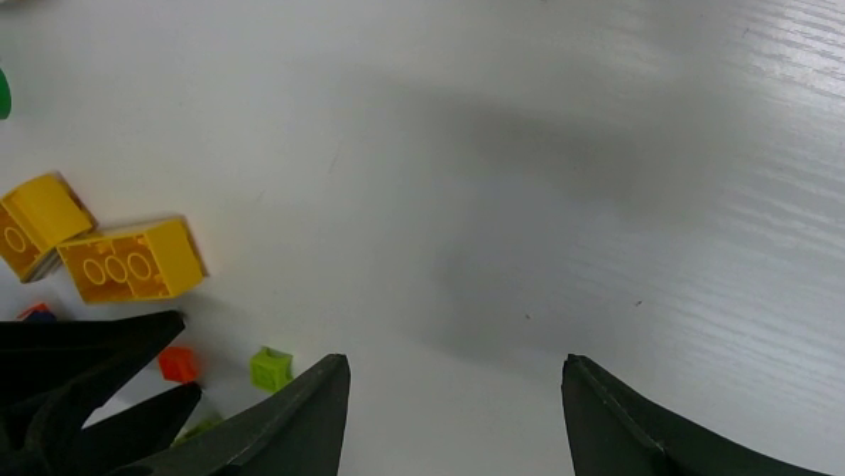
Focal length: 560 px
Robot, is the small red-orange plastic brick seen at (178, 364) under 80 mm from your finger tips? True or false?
false
